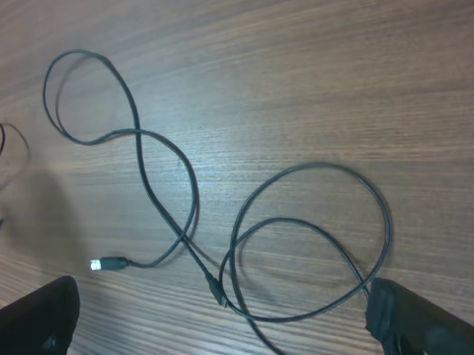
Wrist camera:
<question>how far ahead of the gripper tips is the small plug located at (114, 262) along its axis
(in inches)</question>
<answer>Estimated 8.9in.</answer>
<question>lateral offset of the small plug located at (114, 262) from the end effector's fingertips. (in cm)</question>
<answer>My estimate is 13.5cm left.</answer>
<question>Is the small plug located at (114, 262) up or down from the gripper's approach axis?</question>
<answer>Go down.</answer>
